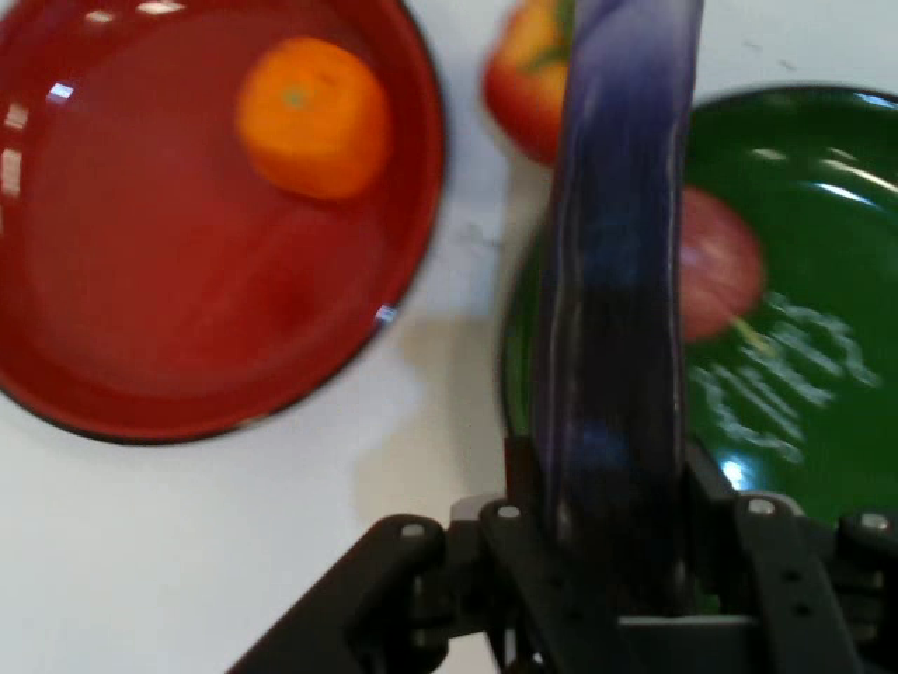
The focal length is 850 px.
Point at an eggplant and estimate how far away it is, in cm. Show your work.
Position in the image: (618, 282)
Edges: (540, 299), (679, 304)
Span in the image = sqrt((679 - 540)**2 + (304 - 299)**2) = 139 px
True span ~ 2.7 cm
Depth = focal length * true span / span in the image = 850 * 2.7 / 139 = 16.5 cm
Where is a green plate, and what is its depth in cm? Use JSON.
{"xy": [829, 127], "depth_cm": 36.5}
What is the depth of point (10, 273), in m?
0.409
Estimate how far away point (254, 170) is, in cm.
40.5
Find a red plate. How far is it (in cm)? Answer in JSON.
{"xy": [126, 323], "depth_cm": 40.2}
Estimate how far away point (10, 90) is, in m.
0.411
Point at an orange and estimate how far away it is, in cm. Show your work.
Position in the image: (312, 115)
Edges: (241, 90), (390, 149)
Span in the image = sqrt((390 - 241)**2 + (149 - 90)**2) = 160 px
True span ~ 6.9 cm
Depth = focal length * true span / span in the image = 850 * 6.9 / 160 = 36.7 cm
